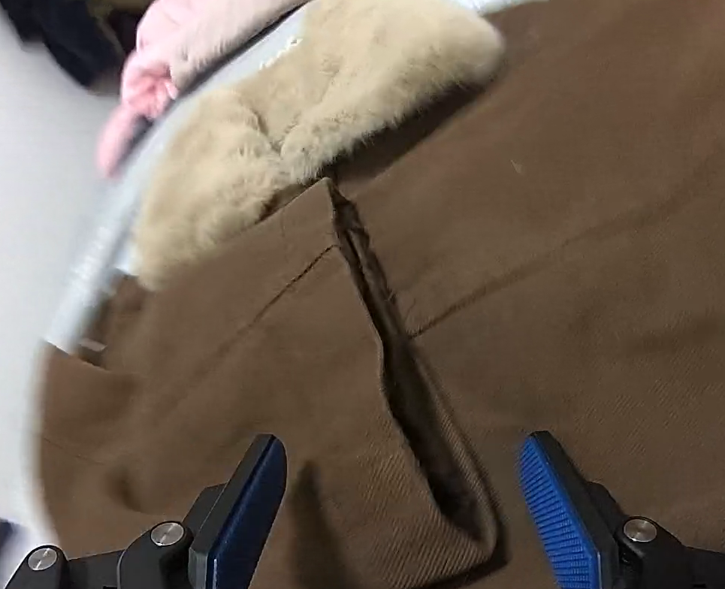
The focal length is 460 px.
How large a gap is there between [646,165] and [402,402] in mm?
99

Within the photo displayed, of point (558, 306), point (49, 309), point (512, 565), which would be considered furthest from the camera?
point (49, 309)

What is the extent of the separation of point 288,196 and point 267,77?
0.429ft

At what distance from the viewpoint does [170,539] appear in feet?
0.229

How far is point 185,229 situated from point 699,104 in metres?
0.269

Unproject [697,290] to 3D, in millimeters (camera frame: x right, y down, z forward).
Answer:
(78, -2, 88)

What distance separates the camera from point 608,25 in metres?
0.137

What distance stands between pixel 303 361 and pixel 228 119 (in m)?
0.230

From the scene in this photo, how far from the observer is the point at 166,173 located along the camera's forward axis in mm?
302

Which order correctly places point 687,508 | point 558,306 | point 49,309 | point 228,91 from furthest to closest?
point 49,309 > point 228,91 > point 558,306 > point 687,508

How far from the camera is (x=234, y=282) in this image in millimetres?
193

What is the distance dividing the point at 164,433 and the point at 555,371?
0.539 feet

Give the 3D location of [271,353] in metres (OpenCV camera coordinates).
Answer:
(-0.032, 0.020, 0.159)

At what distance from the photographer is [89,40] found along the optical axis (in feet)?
4.935

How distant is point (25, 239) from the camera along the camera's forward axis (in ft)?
4.185

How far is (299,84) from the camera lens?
27.7 centimetres

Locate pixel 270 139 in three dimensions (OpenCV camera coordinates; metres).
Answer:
(-0.058, -0.097, 0.274)

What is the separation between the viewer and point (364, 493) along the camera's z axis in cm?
11.5

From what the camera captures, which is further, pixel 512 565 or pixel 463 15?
pixel 463 15

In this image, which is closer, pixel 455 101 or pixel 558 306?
pixel 558 306

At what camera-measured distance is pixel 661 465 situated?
0.080 meters

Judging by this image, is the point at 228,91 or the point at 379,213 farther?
the point at 228,91
